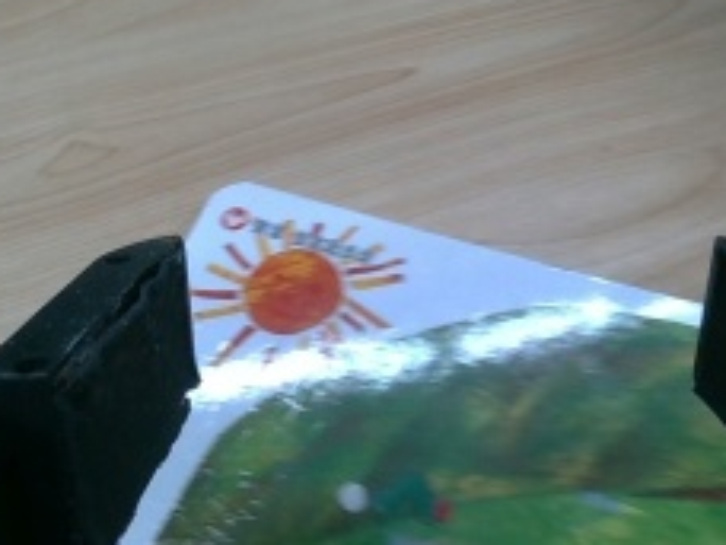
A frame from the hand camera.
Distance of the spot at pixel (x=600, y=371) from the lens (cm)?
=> 14.8 centimetres
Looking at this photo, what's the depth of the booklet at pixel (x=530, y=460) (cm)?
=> 14.0 centimetres
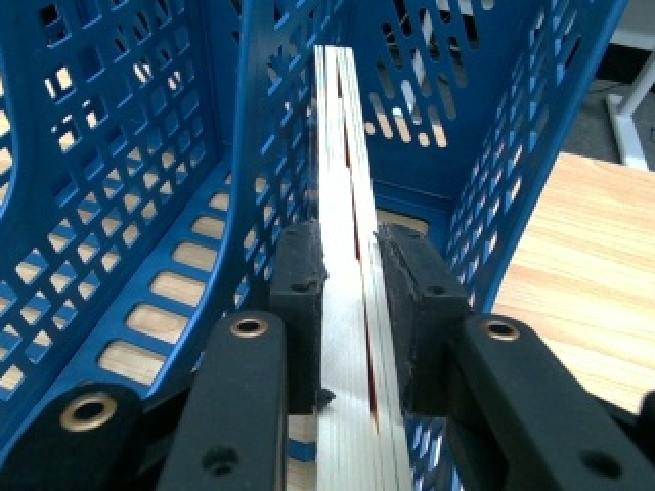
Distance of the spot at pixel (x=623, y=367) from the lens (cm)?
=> 23.5 centimetres
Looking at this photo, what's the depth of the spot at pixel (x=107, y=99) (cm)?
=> 18.6 centimetres
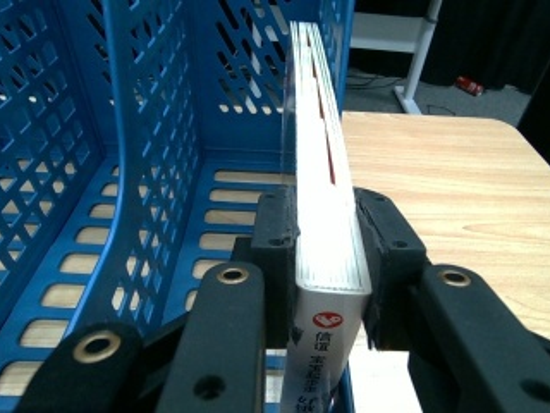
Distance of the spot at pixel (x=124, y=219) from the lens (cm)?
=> 15.1 centimetres
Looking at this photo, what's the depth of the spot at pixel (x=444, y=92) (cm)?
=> 183.7 centimetres
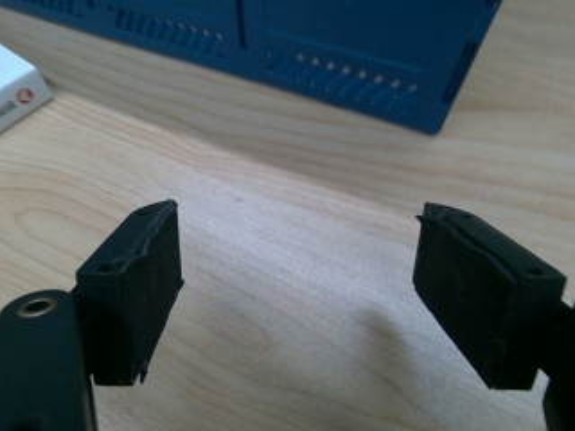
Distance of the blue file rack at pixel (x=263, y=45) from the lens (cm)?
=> 15.7 centimetres
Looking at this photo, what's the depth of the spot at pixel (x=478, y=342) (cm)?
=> 7.6 centimetres
